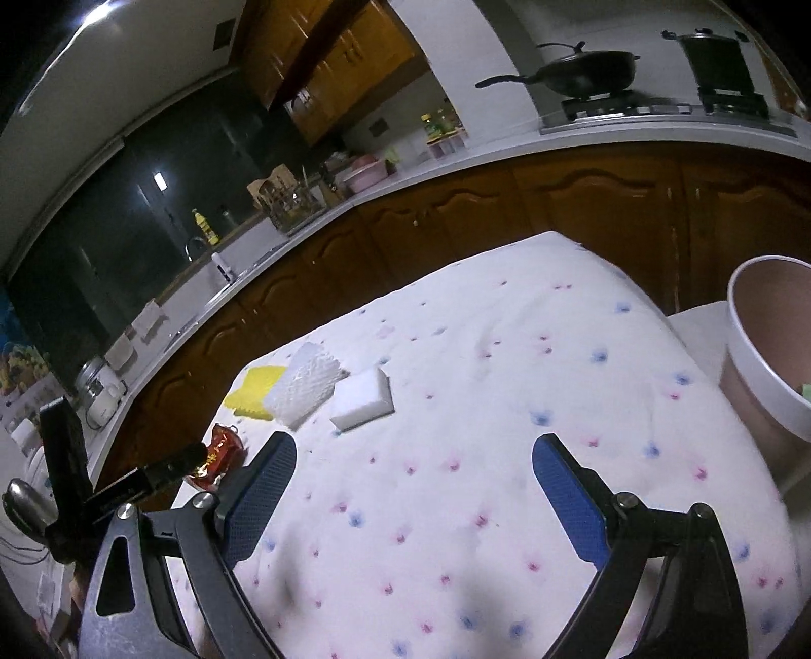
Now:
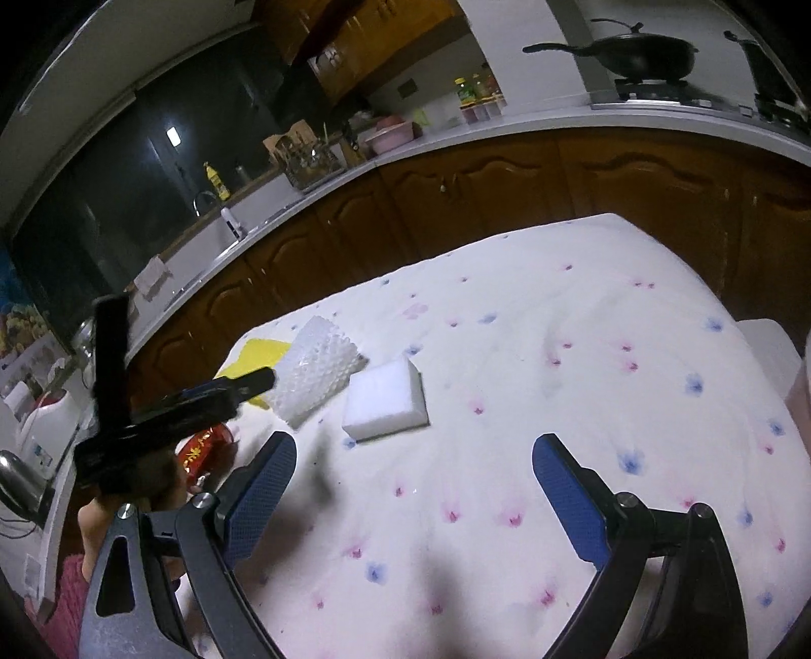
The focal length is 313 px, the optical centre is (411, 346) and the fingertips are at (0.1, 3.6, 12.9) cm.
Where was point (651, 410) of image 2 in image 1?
[561, 380]
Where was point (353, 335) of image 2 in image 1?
[336, 354]
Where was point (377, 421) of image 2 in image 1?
[355, 412]
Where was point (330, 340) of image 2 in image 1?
[318, 358]
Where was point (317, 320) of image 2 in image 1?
[307, 345]
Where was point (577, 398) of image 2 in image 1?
[502, 378]
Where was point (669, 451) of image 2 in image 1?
[575, 407]
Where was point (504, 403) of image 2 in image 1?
[448, 389]
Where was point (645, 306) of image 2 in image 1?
[562, 303]
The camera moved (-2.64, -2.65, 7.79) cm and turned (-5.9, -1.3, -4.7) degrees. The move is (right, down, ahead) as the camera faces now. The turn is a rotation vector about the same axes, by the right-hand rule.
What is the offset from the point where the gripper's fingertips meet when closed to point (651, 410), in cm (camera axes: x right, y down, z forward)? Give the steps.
Same point in image 1: (561, 380)
Lens distortion: too large to triangulate
Estimated depth ≈ 14.8 cm
Right of the camera ≈ 14.8 cm
Down from the camera ≈ 4.0 cm
From the fingertips = (right, down, depth) - fingertips = (14.8, 4.0, 14.8) - (0.1, 3.6, 12.9) = (14.7, 0.4, 1.9) cm
Between the fingers? no
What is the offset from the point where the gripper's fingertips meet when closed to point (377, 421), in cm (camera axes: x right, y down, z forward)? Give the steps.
Same point in image 1: (355, 412)
Lens distortion: small
Corrected for the turn = (355, 412) rotated by (5.9, 1.3, 4.7) degrees = (359, 374)
Disparity in y = 374 - 421 = -47 px
Pixels from centre = 374 - 346 = 28 px
Depth = (focal length * move down - pixels from centre * move ahead) / disparity = (313 * (-2.65) - 28 * 7.79) / (-47) = (-829.45 - 218.12) / (-47) = -1047.57 / (-47) = 22.3 cm
Right of the camera ≈ -2.5 cm
Down from the camera ≈ 5.5 cm
From the fingertips = (right, down, depth) - fingertips = (-2.5, 5.5, 22.3) - (0.1, 3.6, 12.9) = (-2.6, 1.9, 9.4) cm
Between the fingers? no
